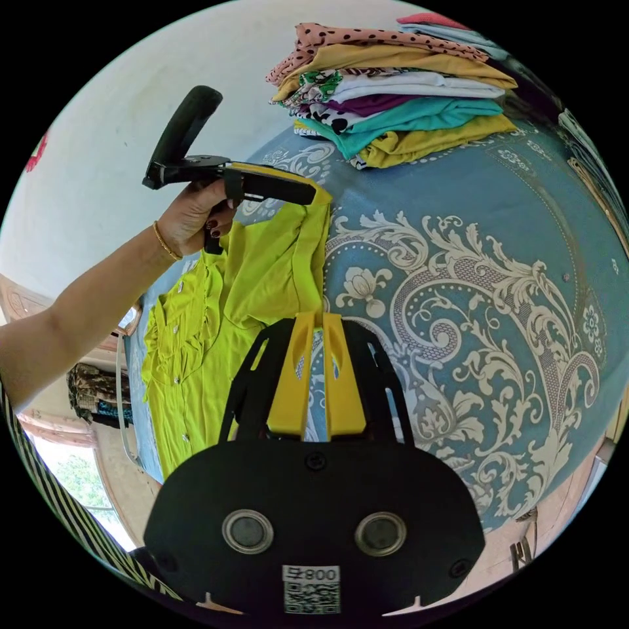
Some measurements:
Find the distance between the spot at <233, 349> and the spot at <468, 221>. I need it in inches. Roughly is fine. Tell me briefly. Best guess: 17 inches.
Find the distance between the spot at <189, 344> and the spot at <280, 266>. I need it in inches. Roughly is fine. Tell me briefly. Best guess: 14 inches.
Find the distance between the spot at <433, 285> and the spot at <166, 339>. I need it in inches. Roughly is fine. Tell me briefly. Best guess: 31 inches.
Find the depth of the spot at <280, 266>. I need it in inches. Roughly is fine. Tell me briefly. About 12 inches from the camera.
Estimate the extra distance from the camera to the spot at <166, 339> compared with the spot at <433, 285>. I need it in inches. Roughly is fine. Tell me briefly. Around 14 inches, I think.
Give me the depth of the spot at <382, 211>. I need it in inches. Roughly is fine. Tell me briefly. The camera is 9 inches from the spot at <382, 211>.
The spot at <233, 349> vs the spot at <468, 221>: how much deeper into the scene is the first? I need it in inches. Roughly is fine. Tell me briefly. 6 inches farther.
Distance of the spot at <189, 344> from the lens? I need it in inches. Roughly is fine. Tell me briefly. Roughly 17 inches.
